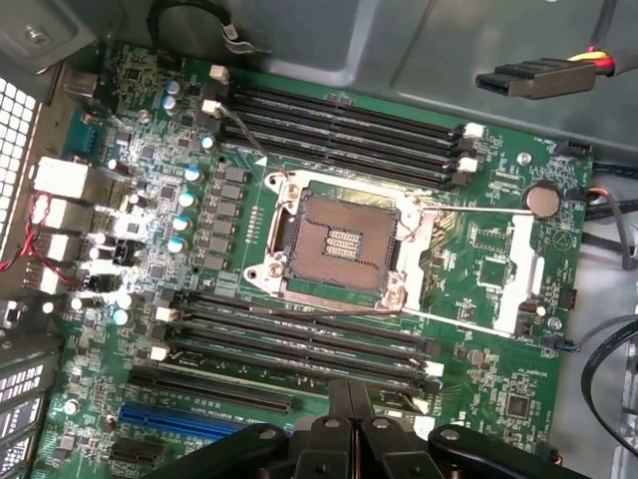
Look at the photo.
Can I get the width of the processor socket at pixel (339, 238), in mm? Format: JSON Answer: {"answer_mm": 58}
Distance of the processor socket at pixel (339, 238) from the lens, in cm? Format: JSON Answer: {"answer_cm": 23.2}
